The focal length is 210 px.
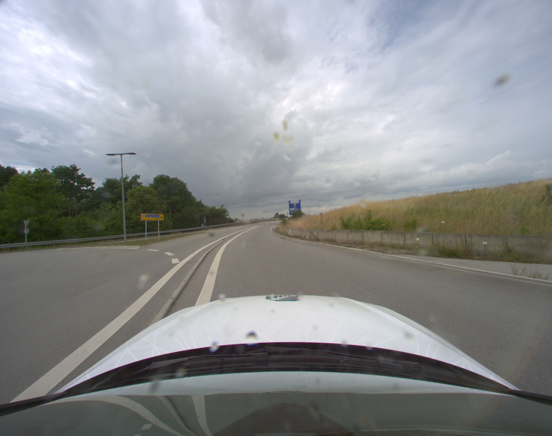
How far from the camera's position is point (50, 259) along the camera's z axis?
10840 mm

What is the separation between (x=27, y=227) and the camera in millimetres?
20586

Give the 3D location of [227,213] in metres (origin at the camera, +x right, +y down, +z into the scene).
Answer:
(-15.28, -0.95, 59.88)

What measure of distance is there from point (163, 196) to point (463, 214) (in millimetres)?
47587

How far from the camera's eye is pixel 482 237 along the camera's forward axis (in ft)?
24.4

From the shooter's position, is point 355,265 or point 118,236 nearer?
point 355,265

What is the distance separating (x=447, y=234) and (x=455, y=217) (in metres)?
4.19

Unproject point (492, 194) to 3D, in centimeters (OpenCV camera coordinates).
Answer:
(1246, -127, 1210)

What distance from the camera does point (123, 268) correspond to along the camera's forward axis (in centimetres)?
736

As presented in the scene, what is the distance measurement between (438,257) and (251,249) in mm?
8004

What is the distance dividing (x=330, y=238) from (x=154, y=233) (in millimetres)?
29008

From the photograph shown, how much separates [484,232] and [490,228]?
81 cm

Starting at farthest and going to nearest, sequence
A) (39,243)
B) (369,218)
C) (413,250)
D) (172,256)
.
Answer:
(39,243) > (369,218) > (172,256) > (413,250)

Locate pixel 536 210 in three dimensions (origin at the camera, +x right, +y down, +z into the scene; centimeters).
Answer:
(1169, -29, 941)

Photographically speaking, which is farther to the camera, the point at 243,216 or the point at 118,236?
the point at 243,216

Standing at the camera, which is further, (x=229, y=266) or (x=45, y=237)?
(x=45, y=237)

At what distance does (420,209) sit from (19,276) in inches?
767

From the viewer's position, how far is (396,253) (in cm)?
778

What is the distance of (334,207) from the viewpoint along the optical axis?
24485 mm

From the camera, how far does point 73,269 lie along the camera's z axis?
301 inches

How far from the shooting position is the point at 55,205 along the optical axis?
85.1 ft

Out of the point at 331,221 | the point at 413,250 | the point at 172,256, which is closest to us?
the point at 413,250

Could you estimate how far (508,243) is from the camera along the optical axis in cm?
696
